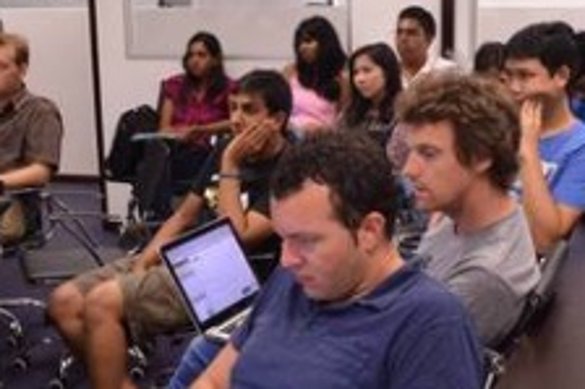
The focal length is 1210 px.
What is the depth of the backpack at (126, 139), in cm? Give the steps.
Edges: (148, 104), (111, 179)
True size ≈ 36.5 cm
Apparent size = √((148 - 111)² + (179 - 104)²) = 84 px
Depth = focal length × true size / apparent size = 1210 × 36.5 / 84 = 525.8 cm
